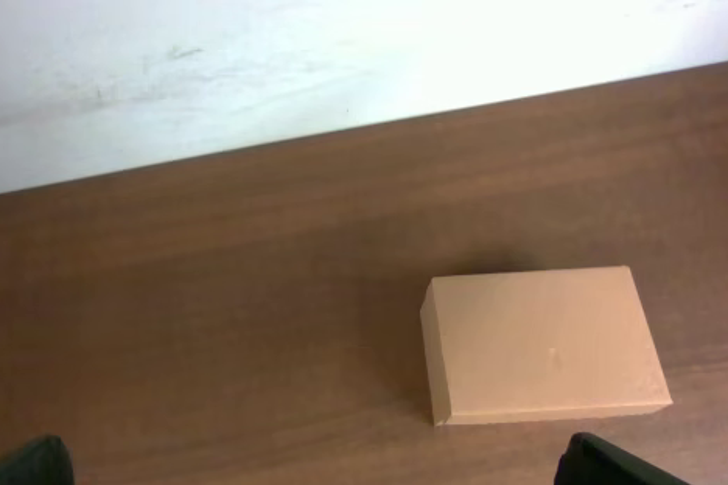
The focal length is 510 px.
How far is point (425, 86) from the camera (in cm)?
66.7
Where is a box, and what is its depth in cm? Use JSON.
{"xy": [542, 355], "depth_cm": 46.6}
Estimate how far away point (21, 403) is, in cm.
57.4
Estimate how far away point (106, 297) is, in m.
0.624
